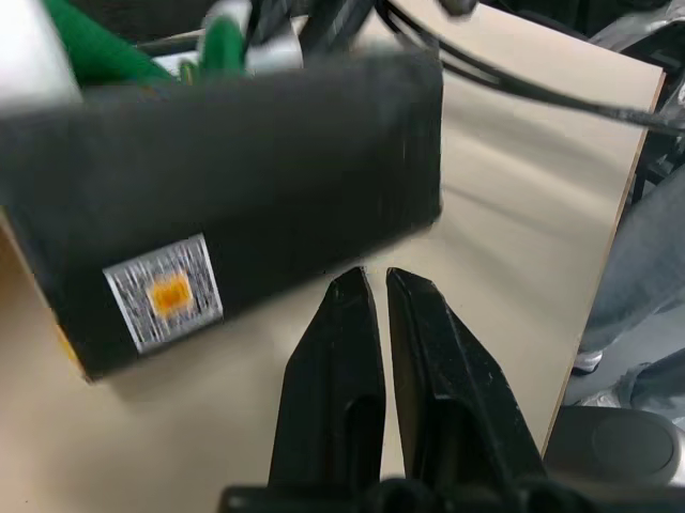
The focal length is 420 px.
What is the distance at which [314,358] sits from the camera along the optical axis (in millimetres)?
68

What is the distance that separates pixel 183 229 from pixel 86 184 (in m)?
0.03

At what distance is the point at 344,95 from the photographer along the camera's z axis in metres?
0.14

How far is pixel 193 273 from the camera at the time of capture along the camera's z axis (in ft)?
0.45

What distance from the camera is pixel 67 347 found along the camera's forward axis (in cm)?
12.8

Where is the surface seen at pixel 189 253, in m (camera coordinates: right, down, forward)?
(-0.048, -0.001, 0.134)

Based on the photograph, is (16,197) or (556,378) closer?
(16,197)

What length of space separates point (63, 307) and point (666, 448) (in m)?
0.45

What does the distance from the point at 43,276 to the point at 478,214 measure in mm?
241

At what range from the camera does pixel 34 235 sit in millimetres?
111

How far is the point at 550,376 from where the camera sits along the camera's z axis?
0.20m

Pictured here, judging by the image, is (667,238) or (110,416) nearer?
(110,416)

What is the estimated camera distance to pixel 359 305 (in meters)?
0.08

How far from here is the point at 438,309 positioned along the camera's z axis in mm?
77

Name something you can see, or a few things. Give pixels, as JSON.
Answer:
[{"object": "box", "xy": [268, 172]}]

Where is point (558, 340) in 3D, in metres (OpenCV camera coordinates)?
(0.111, 0.043, 0.218)

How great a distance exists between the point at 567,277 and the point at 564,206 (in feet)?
0.23

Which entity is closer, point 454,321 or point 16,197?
point 454,321
